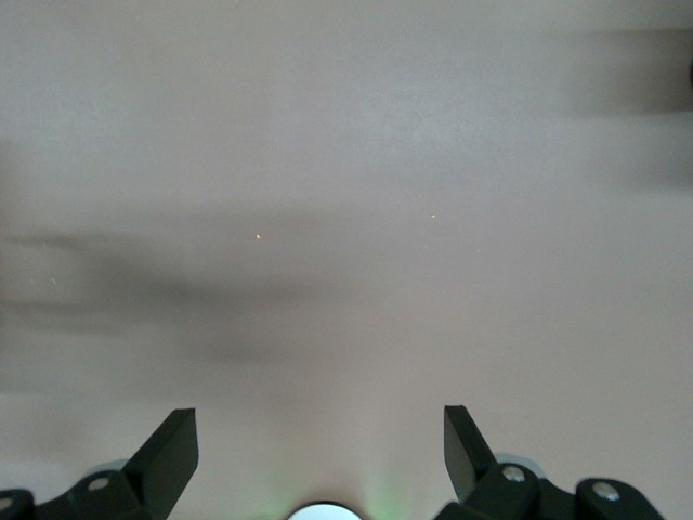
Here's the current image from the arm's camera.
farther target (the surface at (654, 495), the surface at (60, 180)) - The surface at (654, 495).
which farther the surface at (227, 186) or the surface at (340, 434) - The surface at (340, 434).
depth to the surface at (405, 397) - 650 millimetres.
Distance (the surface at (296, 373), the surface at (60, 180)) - 435 millimetres.
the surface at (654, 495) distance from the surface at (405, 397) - 451 millimetres.
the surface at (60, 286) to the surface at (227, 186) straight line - 301 millimetres.
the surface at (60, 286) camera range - 619 millimetres.
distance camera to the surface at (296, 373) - 644 millimetres.
